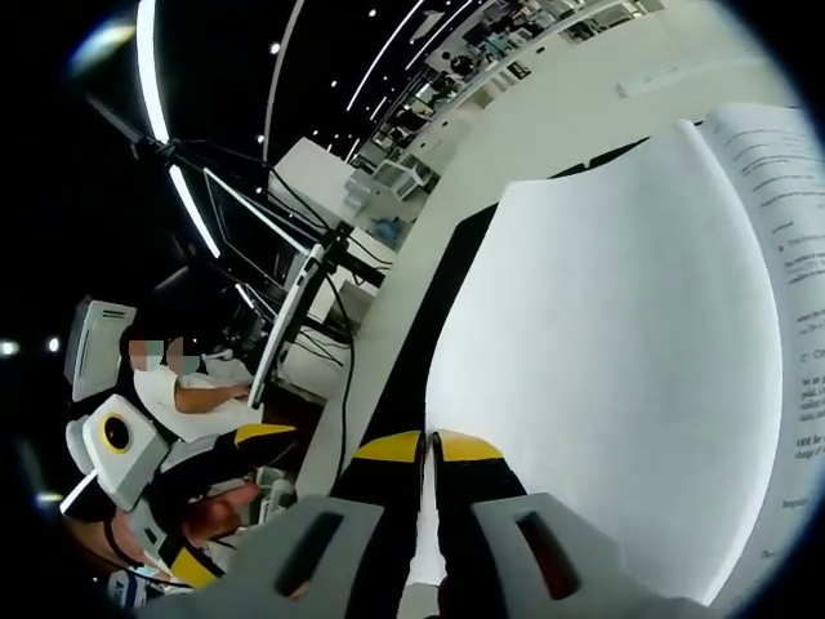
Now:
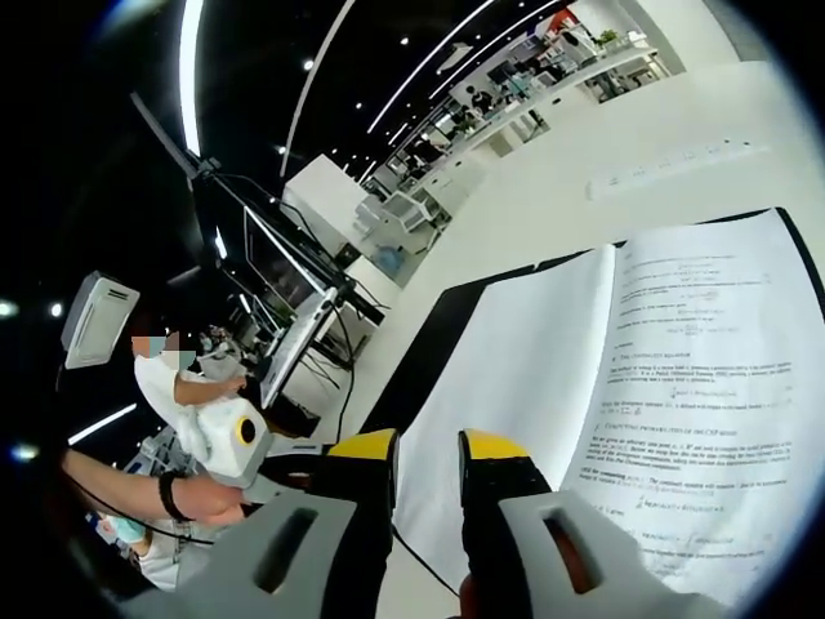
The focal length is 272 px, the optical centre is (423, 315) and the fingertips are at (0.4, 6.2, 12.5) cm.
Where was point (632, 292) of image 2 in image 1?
[751, 162]
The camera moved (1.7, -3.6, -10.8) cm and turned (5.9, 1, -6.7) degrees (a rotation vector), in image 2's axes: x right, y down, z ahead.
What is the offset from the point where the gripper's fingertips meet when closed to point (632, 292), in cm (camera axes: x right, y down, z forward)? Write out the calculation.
Same point in image 1: (751, 162)
Lens distortion: too large to triangulate
Depth by eye ~ 15.7 cm
Right of the camera ~ 15.4 cm
Down from the camera ~ -1.7 cm
Offset = (right, down, depth) - fingertips = (15.4, -1.7, 15.7) - (0.4, 6.2, 12.5) = (15.0, -7.9, 3.2) cm
If I closed now, would that point be between the fingertips? no
